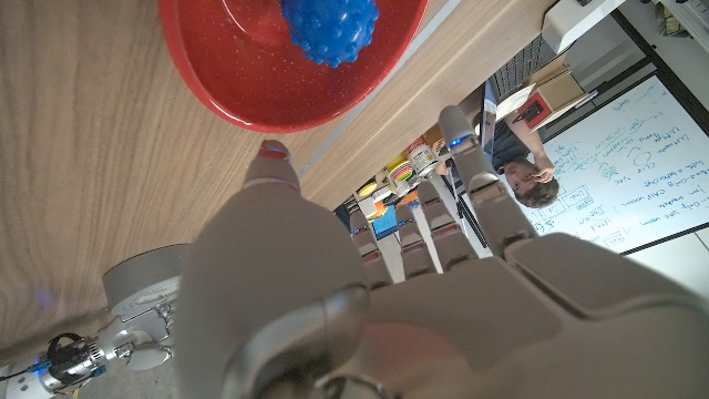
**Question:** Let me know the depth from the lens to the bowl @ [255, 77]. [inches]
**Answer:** 7.4

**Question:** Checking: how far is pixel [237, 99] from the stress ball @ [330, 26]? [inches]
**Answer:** 3.1

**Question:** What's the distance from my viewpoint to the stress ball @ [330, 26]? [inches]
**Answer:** 5.8

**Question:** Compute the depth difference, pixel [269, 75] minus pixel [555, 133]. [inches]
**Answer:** -54.7

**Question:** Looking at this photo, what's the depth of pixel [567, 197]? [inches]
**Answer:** 62.6

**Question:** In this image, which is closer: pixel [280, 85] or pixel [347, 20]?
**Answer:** pixel [347, 20]

